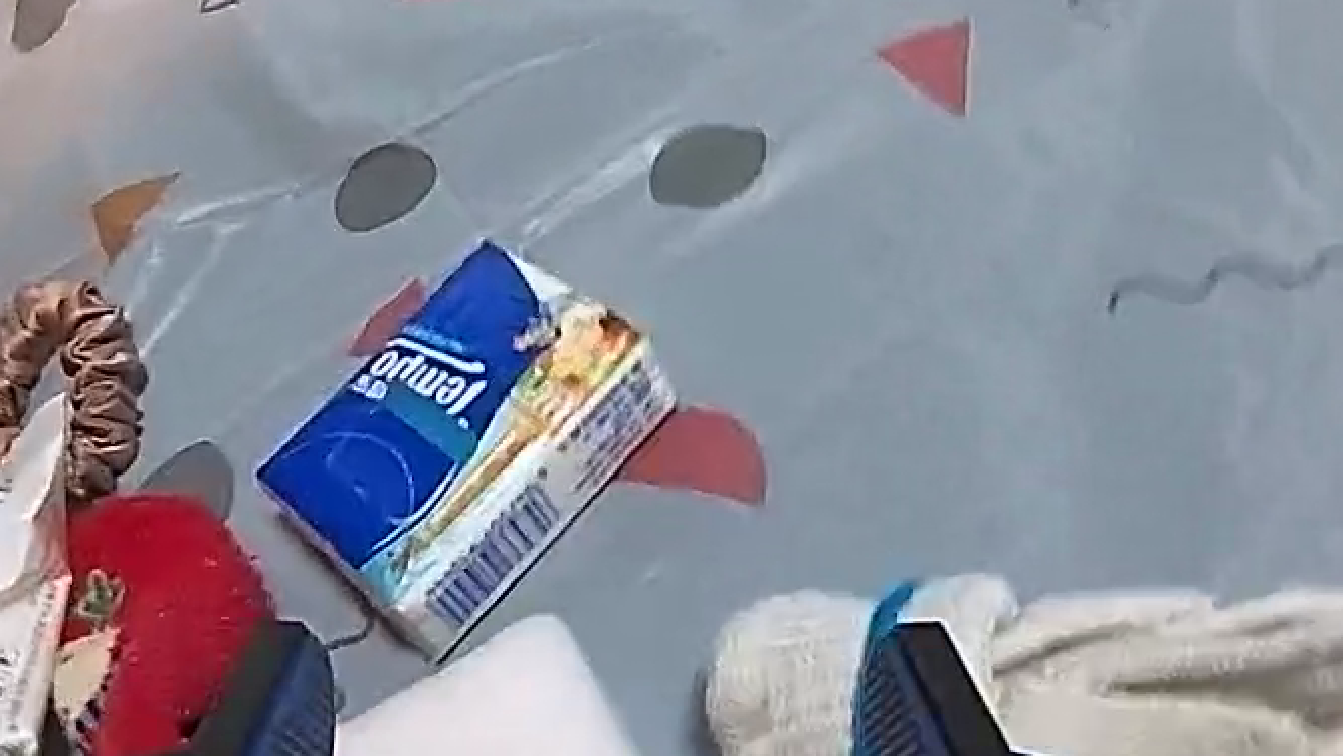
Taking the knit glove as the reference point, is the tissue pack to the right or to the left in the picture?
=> left
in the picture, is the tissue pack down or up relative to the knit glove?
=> up
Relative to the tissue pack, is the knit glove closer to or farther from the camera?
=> closer
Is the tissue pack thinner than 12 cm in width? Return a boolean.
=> true
